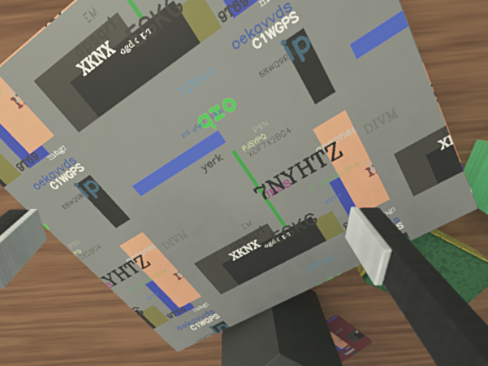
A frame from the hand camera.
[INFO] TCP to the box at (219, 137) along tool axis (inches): 2.3
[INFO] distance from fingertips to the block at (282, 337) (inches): 5.0
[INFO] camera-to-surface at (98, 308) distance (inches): 10.6
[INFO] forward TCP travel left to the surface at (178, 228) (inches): 2.3
